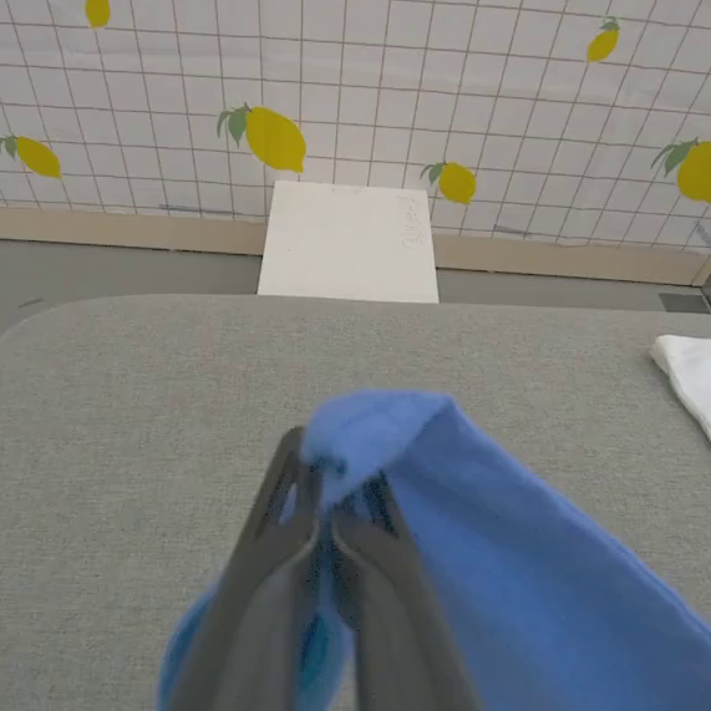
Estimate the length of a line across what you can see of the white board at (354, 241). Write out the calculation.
Real size ≈ 22.0 cm
Edges: (267, 237), (432, 246)
Size in the image = √((432 - 267)² + (246 - 237)²) = 165 px
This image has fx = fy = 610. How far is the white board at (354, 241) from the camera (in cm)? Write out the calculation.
Distance = focal length · real size / size in the image = 610 · 22.0 / 165 = 81.3 cm
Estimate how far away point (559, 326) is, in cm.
41.1
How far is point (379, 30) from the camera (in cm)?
71.2
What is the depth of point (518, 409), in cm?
36.1
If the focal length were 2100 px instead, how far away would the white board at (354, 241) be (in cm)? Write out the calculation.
Distance = focal length · real size / size in the image = 2100 · 22.0 / 165 = 280.0 cm
